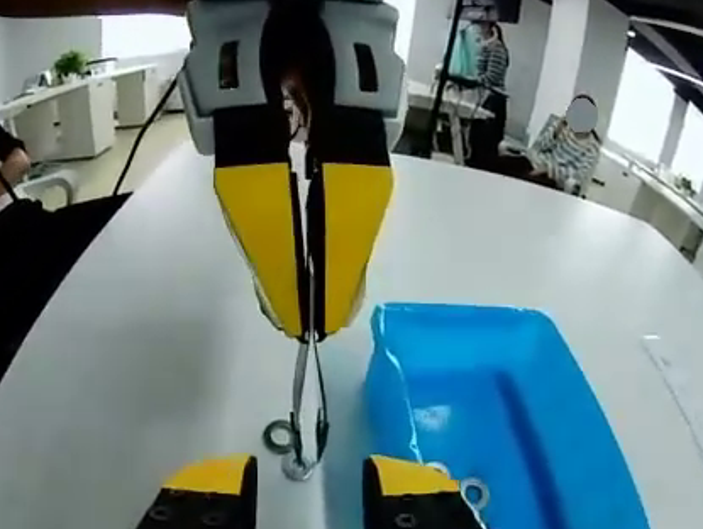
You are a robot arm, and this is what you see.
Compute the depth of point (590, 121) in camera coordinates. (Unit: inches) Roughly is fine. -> about 66 in
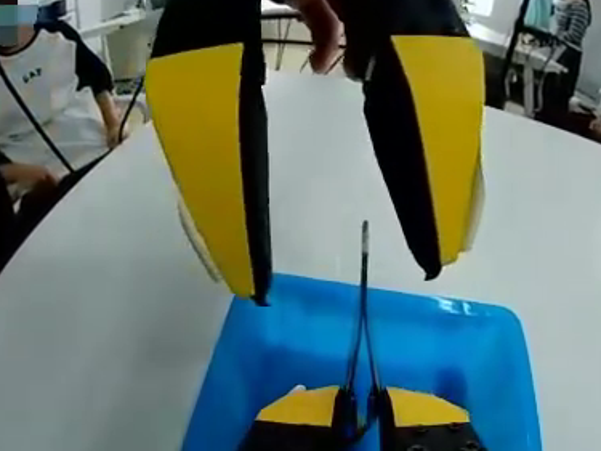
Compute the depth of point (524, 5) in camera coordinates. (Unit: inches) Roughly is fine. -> about 43 in
